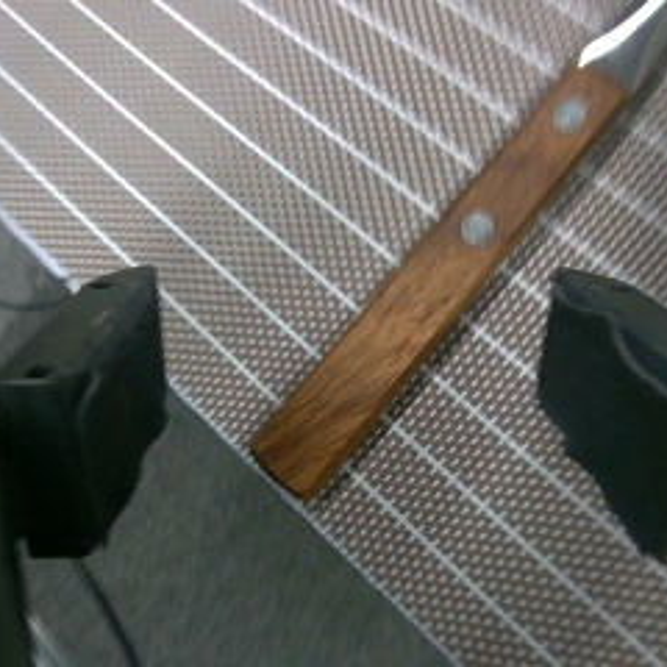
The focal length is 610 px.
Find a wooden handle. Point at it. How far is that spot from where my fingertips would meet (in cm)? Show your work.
Where the fingertips would meet: at (340, 307), depth ≈ 10.8 cm
Wooden handle: at (315, 429), depth ≈ 11.6 cm
Forward = object depth − fingertip depth = 11.6 − 10.8 = 0.8 cm
Right of the fingertips ≈ -0.5 cm
Down from the fingertips ≈ 2.3 cm
Total distance = √(forward² + right² + down²) = √(0.8² + (-0.5)² + 2.3²) = 2.5 cm
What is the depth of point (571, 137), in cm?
11.4
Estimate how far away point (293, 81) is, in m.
0.135
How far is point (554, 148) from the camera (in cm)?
11.5
